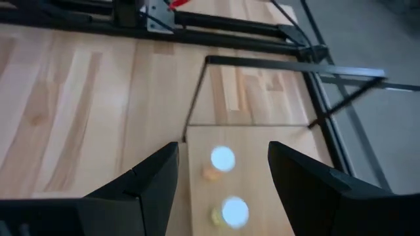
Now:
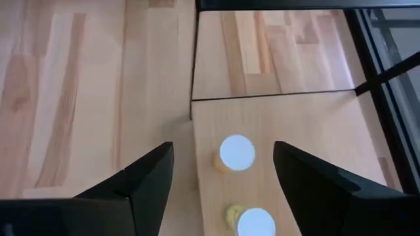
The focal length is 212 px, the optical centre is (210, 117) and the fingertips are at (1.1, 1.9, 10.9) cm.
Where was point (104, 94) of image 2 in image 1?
[112, 116]
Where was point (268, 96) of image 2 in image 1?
[245, 126]
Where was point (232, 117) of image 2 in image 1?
[217, 140]
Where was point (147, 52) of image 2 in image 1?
[150, 86]
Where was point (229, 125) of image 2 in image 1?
[215, 145]
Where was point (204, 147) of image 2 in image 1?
[195, 161]
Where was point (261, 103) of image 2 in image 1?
[240, 131]
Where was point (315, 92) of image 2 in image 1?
[279, 125]
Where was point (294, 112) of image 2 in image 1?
[264, 138]
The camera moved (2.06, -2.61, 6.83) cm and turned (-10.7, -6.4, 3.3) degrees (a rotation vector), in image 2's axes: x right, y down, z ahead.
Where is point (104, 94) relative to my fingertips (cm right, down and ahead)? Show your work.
Same point in image 1: (112, 116)
Lens distortion: small
Without the rotation = (112, 116) rotated by (10.7, 6.4, -3.3) degrees = (137, 82)
Parallax in x = 137 - 104 = 33 px
Pixels from centre = 137 - 210 = -73 px
Depth = (focal length * move right - pixels from centre * move ahead) / parallax = (212 * 2.06 - (-73) * 6.83) / 33 = (436.72 - (-498.59)) / 33 = 935.31 / 33 = 28.3 cm
Right of the camera ≈ -14.2 cm
Down from the camera ≈ -3.2 cm
Offset = (right, down, depth) - fingertips = (-14.2, -3.2, 28.3) - (1.1, 1.9, 10.9) = (-15.3, -5.1, 17.4) cm
If I closed now, would that point be between the fingertips? no
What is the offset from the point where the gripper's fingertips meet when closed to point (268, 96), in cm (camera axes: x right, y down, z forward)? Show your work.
Same point in image 1: (245, 126)
Lens distortion: small
Without the rotation = (245, 126) rotated by (10.7, 6.4, -3.3) degrees = (270, 83)
Parallax in y = 83 - 96 = -13 px
Pixels from centre = 83 - 117 = -34 px
Depth = (focal length * move down - pixels from centre * move ahead) / parallax = (212 * (-2.61) - (-34) * 6.83) / (-13) = (-553.32 - (-232.22)) / (-13) = -321.1 / (-13) = 24.7 cm
Right of the camera = (x - centre x) * depth / focal length = (268 - 210) * 24.7 / 212 = 6.8 cm
Down from the camera = (y - centre y) * depth / focal length = (96 - 117) * 24.7 / 212 = -2.4 cm
Offset = (right, down, depth) - fingertips = (6.8, -2.4, 24.7) - (1.1, 1.9, 10.9) = (5.7, -4.3, 13.8) cm
If I closed now, would that point be between the fingertips? no
